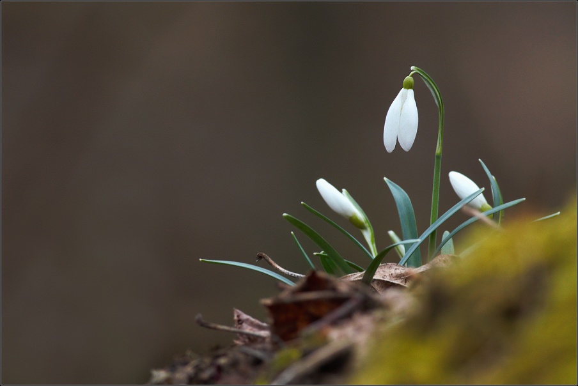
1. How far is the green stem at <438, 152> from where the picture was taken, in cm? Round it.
27 centimetres
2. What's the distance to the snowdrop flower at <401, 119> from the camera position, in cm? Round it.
27 centimetres
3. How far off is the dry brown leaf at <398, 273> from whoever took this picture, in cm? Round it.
22 centimetres
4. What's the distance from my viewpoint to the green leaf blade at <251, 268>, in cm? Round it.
25 centimetres
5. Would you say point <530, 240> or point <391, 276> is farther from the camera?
point <391, 276>
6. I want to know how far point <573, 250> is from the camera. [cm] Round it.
16 centimetres
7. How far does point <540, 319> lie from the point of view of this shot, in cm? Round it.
15 centimetres
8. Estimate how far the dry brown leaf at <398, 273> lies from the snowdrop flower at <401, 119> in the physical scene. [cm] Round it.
7 centimetres
